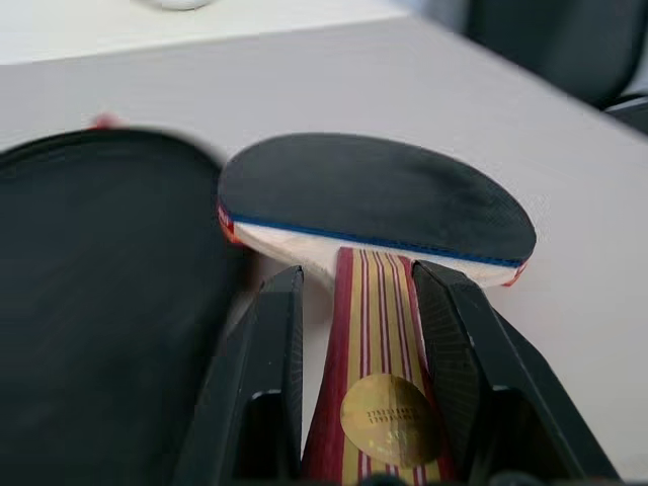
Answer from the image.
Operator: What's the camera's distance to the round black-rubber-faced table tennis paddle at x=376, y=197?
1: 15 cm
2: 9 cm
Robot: 1
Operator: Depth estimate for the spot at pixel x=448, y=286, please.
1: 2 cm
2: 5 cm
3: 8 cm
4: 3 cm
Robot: 3
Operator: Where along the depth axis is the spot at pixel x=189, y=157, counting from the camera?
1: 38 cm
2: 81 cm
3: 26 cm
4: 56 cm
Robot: 3
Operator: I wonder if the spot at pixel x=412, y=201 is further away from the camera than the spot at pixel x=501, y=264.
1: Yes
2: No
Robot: 1
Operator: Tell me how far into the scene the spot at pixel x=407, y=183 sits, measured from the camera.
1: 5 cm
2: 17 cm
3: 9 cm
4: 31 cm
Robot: 2
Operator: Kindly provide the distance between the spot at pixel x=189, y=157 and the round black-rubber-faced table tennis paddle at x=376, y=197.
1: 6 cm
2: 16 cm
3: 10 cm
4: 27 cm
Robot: 2
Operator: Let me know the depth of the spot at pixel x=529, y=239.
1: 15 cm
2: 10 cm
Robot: 1
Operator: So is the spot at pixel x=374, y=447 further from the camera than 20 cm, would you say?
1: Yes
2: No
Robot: 2
